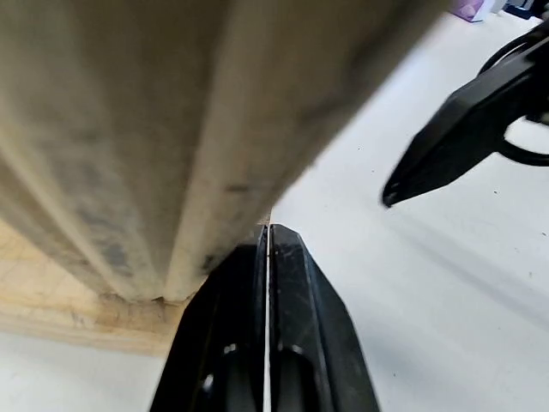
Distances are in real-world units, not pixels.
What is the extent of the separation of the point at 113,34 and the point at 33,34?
17 mm

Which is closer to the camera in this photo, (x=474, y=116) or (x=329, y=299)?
(x=329, y=299)

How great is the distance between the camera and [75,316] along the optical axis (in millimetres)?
109

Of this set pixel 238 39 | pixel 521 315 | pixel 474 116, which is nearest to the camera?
pixel 238 39

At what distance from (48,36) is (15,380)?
0.13 metres

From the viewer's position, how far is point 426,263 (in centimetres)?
18.6

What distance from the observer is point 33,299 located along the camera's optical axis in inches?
4.29

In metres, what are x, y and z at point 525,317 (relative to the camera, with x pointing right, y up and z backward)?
(0.169, -0.066, -0.174)

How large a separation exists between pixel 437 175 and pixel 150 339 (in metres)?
0.14

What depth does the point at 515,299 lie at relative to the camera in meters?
0.18

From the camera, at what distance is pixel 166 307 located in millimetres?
115

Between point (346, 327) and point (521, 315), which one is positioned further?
point (521, 315)

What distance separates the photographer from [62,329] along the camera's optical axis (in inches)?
4.23

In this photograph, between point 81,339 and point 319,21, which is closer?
point 319,21

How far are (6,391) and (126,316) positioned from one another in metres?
0.06

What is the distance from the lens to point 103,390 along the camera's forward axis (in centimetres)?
10.2

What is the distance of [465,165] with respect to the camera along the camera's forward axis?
4.44 inches

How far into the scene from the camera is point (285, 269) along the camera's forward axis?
67 mm

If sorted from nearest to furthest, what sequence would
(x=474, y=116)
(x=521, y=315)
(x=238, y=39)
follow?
(x=238, y=39), (x=474, y=116), (x=521, y=315)

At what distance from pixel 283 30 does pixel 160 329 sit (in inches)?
4.53

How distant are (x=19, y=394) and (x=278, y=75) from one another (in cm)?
15.4

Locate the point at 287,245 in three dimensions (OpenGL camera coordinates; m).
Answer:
(0.004, -0.007, -0.072)

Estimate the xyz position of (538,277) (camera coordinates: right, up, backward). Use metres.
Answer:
(0.200, -0.044, -0.195)
